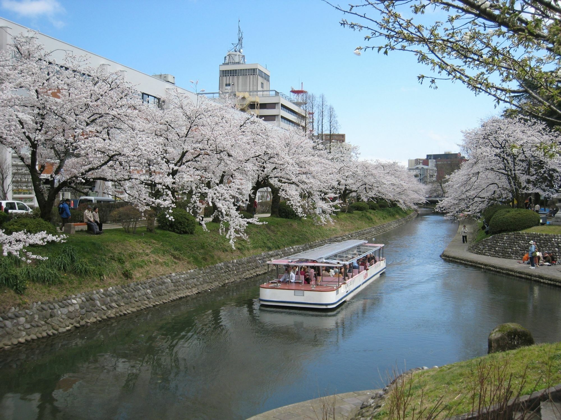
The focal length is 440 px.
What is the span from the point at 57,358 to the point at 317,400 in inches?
314

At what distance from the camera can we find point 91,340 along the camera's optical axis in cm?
1412

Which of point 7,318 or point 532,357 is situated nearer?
point 532,357

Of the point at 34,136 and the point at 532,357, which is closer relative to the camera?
the point at 532,357

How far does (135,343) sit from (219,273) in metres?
9.01

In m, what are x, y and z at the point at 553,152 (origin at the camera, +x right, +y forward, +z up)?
(4.97, 7.93, 1.05)

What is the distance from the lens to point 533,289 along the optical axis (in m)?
21.5

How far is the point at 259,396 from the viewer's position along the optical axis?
10.6 metres

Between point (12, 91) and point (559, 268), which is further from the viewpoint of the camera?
point (559, 268)

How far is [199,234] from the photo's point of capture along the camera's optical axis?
24531 mm

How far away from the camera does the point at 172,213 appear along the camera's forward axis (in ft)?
78.1

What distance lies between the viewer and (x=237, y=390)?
427 inches

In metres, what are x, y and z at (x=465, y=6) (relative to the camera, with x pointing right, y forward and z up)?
(2.58, 6.06, 2.84)

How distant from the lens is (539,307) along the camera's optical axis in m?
18.4

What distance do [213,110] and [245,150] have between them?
9.38ft

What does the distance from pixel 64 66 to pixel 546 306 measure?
23.7m

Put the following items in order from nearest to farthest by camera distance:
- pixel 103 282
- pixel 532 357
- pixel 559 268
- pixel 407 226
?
pixel 532 357, pixel 103 282, pixel 559 268, pixel 407 226

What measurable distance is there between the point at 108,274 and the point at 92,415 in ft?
26.9

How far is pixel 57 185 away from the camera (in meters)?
17.4

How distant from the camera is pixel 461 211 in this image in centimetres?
4528

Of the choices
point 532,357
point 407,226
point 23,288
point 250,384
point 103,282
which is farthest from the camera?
point 407,226

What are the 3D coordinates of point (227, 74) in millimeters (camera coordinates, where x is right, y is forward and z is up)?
(-8911, 73500, 22856)

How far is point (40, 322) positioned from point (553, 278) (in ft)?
74.3
